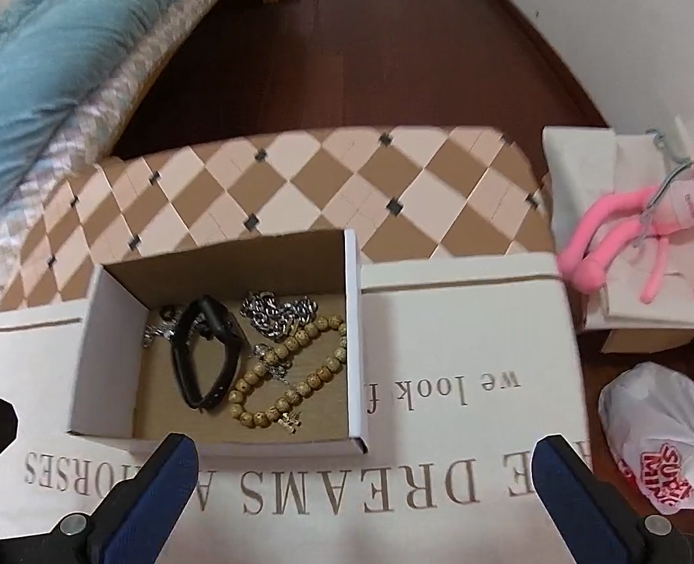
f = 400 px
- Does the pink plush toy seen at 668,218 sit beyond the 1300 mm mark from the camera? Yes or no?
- no
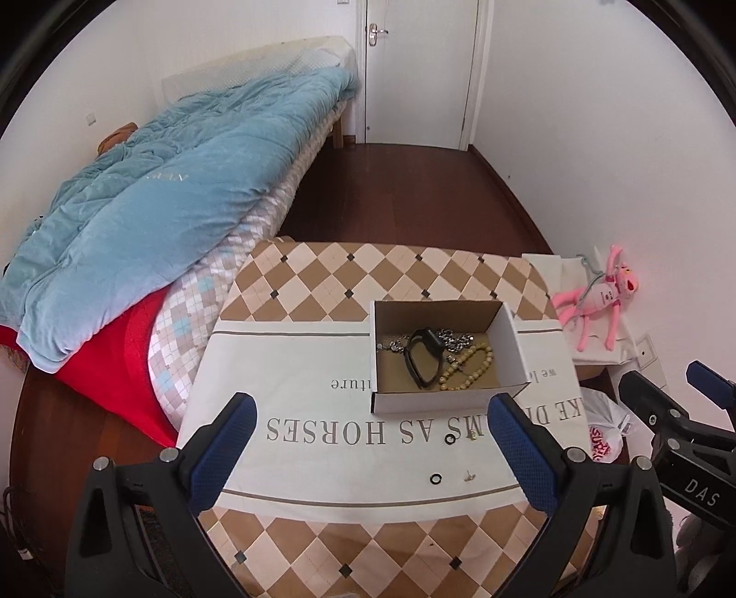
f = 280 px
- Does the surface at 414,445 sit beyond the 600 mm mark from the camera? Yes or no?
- no
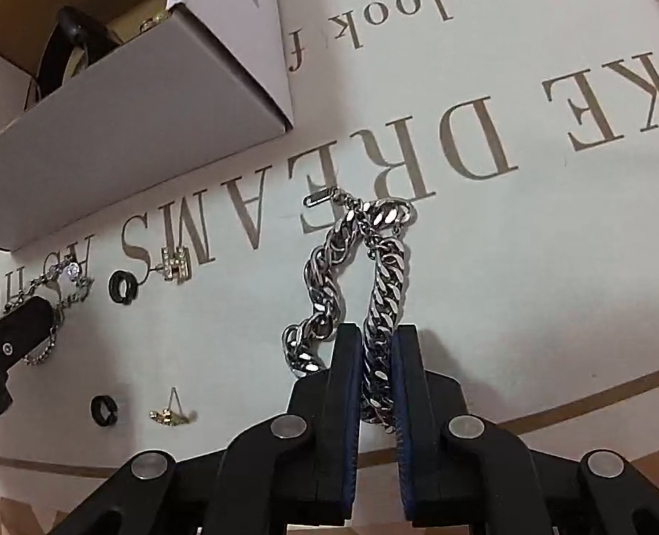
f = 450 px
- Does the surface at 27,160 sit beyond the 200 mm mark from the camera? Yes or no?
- no
